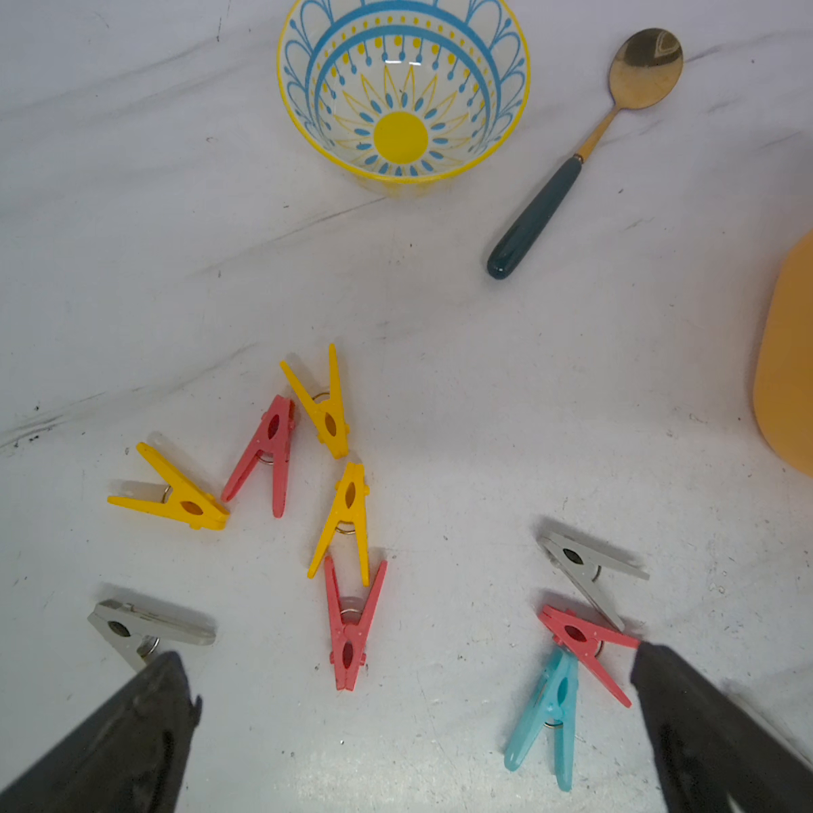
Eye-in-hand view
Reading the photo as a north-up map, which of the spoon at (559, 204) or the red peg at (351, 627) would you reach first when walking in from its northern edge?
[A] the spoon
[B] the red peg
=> [A] the spoon
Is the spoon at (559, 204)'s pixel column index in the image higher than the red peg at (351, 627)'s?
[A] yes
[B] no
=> [A] yes
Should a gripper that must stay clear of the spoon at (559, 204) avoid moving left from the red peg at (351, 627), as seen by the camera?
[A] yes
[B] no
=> [B] no
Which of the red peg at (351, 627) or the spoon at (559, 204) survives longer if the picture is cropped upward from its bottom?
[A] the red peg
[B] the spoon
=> [B] the spoon
